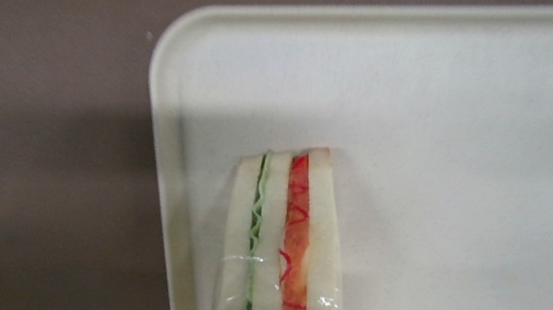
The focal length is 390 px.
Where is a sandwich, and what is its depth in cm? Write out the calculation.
Location: (276, 304)
Opposite edges: (217, 296), (341, 297)
Span in pixels = sqrt((341 - 217)**2 + (297 - 296)**2) = 124 px
Physical span ~ 4.8 cm
Depth = focal length * physical span / span in pixels = 390 * 4.8 / 124 = 15.1 cm
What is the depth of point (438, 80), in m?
0.196
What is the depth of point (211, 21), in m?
0.189
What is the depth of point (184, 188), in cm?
21.0
